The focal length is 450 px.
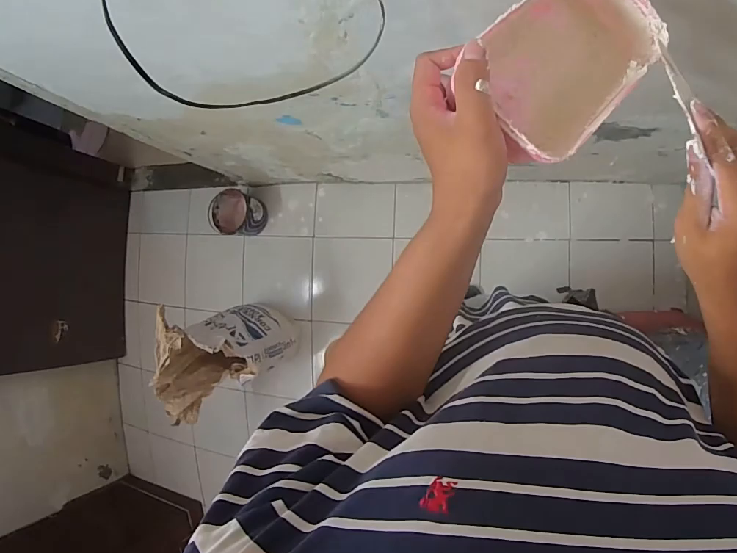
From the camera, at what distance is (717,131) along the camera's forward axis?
22.2 centimetres

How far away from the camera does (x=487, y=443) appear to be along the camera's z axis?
0.823ft

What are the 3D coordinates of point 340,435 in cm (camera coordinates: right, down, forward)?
(-2.6, 12.0, 33.1)

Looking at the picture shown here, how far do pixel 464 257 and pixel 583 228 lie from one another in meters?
1.191

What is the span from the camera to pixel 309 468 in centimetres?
28.3

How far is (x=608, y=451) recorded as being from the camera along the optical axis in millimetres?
223

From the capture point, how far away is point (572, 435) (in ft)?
0.796

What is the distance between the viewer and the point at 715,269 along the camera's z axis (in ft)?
0.827

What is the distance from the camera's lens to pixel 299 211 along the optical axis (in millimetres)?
1645

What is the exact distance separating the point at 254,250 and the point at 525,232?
992 millimetres

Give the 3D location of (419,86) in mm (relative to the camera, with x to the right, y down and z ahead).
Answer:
(34, -144, 322)

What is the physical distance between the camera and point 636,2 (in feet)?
0.921

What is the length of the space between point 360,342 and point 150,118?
86.7 centimetres

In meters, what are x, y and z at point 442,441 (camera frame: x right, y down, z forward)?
(0.041, 0.103, 0.266)

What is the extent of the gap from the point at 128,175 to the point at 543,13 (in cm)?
203.6

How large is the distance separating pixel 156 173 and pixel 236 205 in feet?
2.032

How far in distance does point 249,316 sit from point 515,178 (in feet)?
3.209

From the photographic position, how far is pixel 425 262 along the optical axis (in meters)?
0.340
